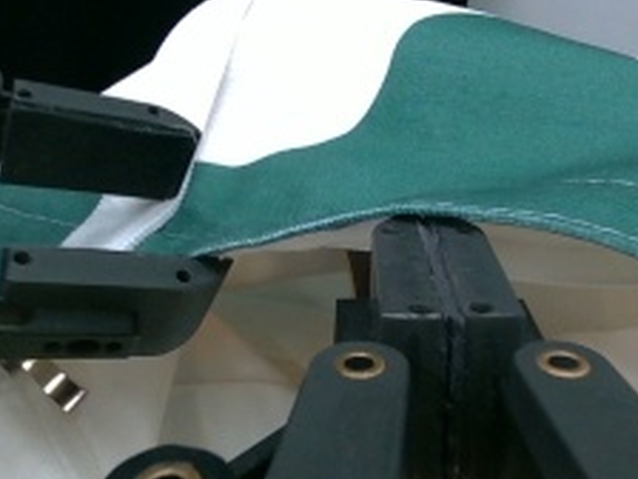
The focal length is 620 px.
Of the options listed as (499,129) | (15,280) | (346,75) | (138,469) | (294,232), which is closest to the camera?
(138,469)

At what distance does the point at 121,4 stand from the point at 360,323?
105.0cm

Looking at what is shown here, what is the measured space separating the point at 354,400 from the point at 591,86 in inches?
4.87

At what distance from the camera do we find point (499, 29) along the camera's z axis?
17.1cm

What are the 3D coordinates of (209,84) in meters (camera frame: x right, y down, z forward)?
(-0.030, -0.043, 0.171)

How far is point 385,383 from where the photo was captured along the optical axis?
68mm

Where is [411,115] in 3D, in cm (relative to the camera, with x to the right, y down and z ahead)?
(2.4, -3.2, 15.8)

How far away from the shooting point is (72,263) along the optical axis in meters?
0.10

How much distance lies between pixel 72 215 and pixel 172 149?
0.04 meters

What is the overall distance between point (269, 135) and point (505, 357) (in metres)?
0.11

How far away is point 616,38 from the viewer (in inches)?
53.68

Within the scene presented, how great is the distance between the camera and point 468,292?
0.270 feet

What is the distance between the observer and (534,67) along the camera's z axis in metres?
0.16

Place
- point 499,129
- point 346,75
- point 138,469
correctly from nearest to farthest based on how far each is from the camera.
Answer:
1. point 138,469
2. point 499,129
3. point 346,75

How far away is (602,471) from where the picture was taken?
0.05 meters

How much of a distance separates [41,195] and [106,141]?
47 mm

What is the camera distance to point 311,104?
0.556 feet

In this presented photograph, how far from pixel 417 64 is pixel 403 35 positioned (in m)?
0.01

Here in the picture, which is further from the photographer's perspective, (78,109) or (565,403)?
(78,109)

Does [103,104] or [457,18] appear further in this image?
[457,18]

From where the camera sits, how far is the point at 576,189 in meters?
0.11

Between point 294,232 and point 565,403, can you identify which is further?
point 294,232

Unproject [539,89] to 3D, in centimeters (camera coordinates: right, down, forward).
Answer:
(5.7, -3.9, 15.4)
